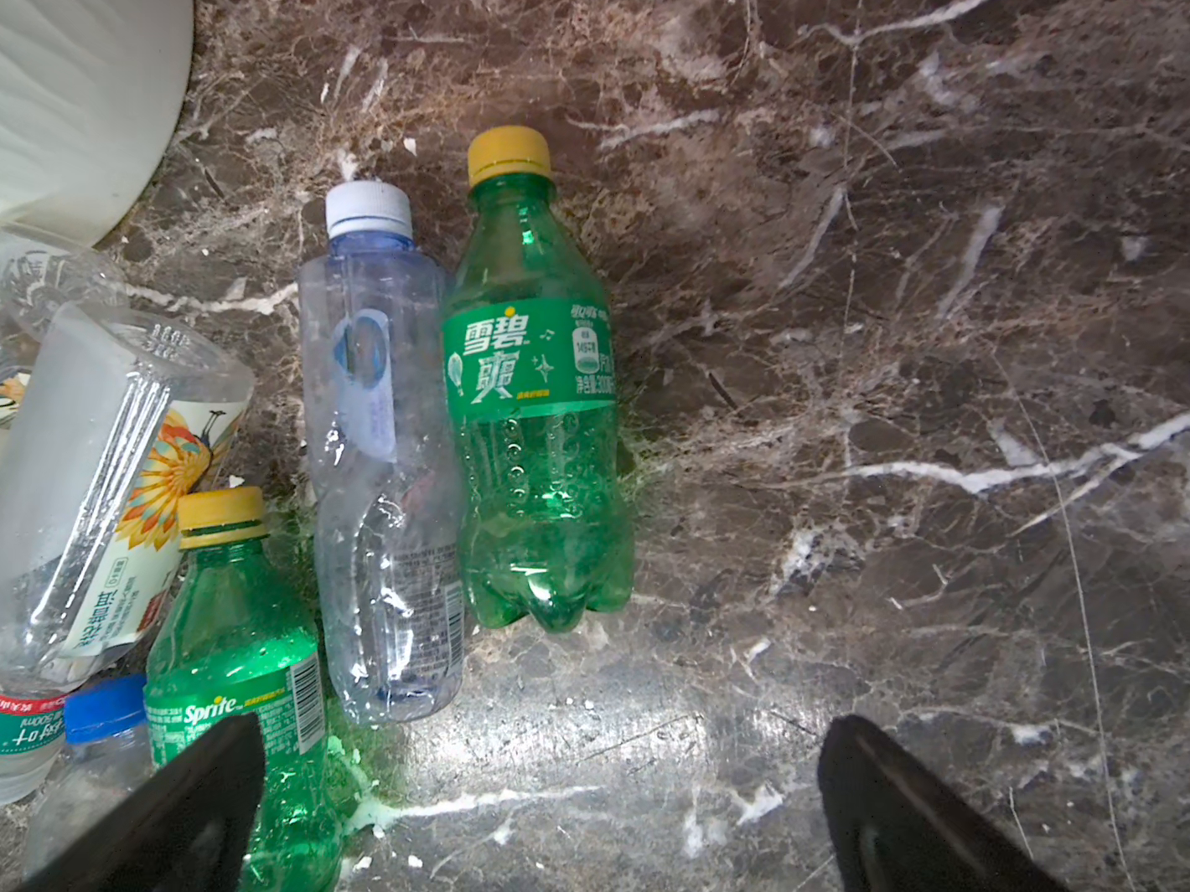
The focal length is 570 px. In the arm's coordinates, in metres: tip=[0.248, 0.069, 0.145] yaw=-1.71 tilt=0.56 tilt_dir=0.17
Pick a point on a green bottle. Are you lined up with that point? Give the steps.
Green bottle: pixel (538, 426)
Where the gripper would land: (591, 610)
Offset right in the image ~ -0.016 m
Offset up in the image ~ 0.054 m
Image right, in the arm's axes = (cos(yaw), sin(yaw)) = (cos(-1.71), sin(-1.71)) = (-0.139, -0.990)
Image up, in the arm's axes = (-sin(yaw), cos(yaw)) = (0.990, -0.139)
Move = offset right * image right + offset up * image up = -0.016 * (-0.139, -0.990) + 0.054 * (0.990, -0.139) = (0.056, 0.008) m
Goal = tip + move = (0.248, 0.069) + (0.056, 0.008) = (0.304, 0.077) m
Length of the move = sqrt(0.056**2 + 0.008**2) = 0.057 m
Lined up (within 0.02 m)? 0.057 >= 0.02, so no
